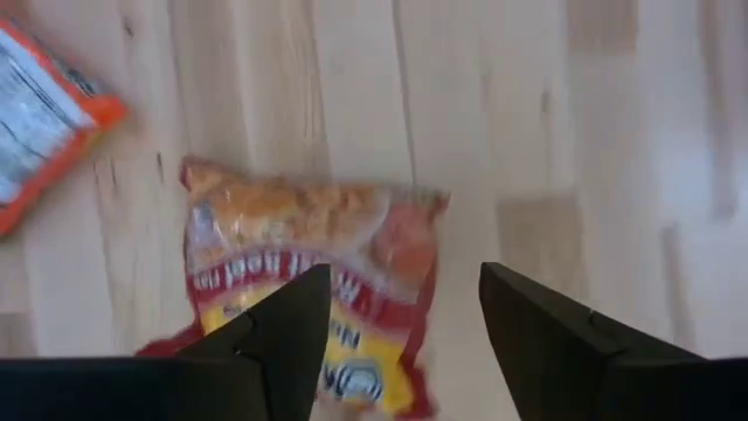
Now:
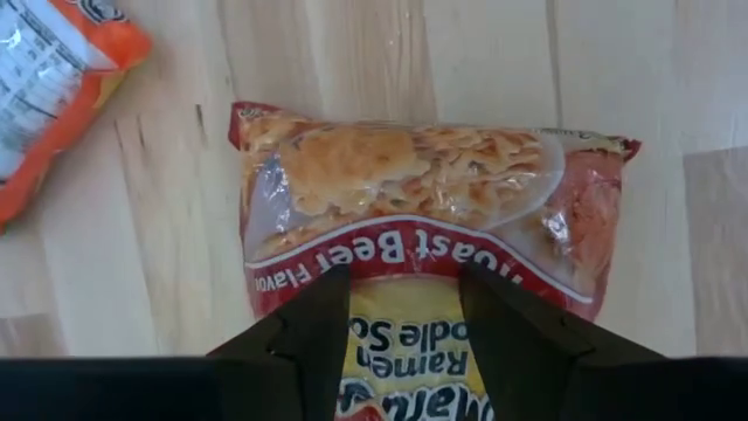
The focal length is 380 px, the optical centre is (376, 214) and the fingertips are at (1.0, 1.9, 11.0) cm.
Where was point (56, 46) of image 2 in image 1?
[56, 111]
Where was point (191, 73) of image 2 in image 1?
[155, 131]
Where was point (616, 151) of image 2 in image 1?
[421, 205]
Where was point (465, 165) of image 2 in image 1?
[326, 212]
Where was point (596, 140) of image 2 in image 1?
[412, 198]
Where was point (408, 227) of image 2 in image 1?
[285, 249]
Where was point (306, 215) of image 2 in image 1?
[223, 239]
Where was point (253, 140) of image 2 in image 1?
[194, 185]
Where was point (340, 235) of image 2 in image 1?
[241, 253]
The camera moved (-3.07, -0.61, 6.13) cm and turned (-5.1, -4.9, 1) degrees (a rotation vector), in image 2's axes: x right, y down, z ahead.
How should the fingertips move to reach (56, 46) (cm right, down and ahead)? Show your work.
Match in image 1: (56, 111)
Lens distortion: small
Corrected for the turn = (56, 111) rotated by (5.1, 4.9, -1) degrees = (99, 87)
Parallax in x = 99 - 56 = 43 px
Pixels from centre = 99 - 376 = -277 px
Depth = (focal length * move right - pixels from centre * move ahead) / parallax = (380 * (-3.07) - (-277) * 6.13) / 43 = (-1166.6 - (-1698.01)) / 43 = 531.41 / 43 = 12.4 cm
Right of the camera ≈ -10.6 cm
Down from the camera ≈ -5.5 cm
From the fingertips = (right, down, depth) - fingertips = (-10.6, -5.5, 12.4) - (1.0, 1.9, 11.0) = (-11.6, -7.4, 1.4) cm
Between the fingers? no
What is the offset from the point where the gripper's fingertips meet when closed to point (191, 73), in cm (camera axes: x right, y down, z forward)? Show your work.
Match in image 1: (155, 131)
Lens distortion: small
Corrected for the turn = (155, 131) rotated by (5.1, 4.9, -1) degrees = (191, 103)
Parallax in y = 103 - 73 = 30 px
Pixels from centre = 103 - 214 = -111 px
Depth = (focal length * move down - pixels from centre * move ahead) / parallax = (380 * (-0.61) - (-111) * 6.13) / 30 = (-231.8 - (-680.43)) / 30 = 448.63 / 30 = 15.0 cm
Right of the camera = (x - centre x) * depth / focal length = (191 - 376) * 15.0 / 380 = -7.3 cm
Down from the camera = (y - centre y) * depth / focal length = (73 - 214) * 15.0 / 380 = -5.6 cm
From the fingertips = (right, down, depth) - fingertips = (-7.3, -5.6, 15.0) - (1.0, 1.9, 11.0) = (-8.3, -7.5, 4.0) cm
Between the fingers? no
